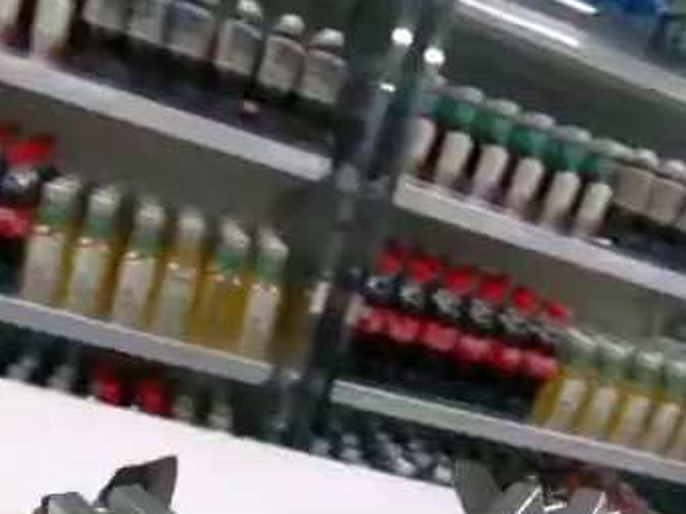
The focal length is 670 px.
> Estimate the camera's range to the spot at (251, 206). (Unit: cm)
138.2 centimeters
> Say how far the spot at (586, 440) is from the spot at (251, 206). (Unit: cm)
81.4 centimeters
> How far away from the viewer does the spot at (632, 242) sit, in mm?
1372 millimeters
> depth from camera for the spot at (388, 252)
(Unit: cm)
120.7 centimeters
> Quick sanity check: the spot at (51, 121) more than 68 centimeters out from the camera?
yes
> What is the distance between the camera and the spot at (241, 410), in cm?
127.7 centimeters
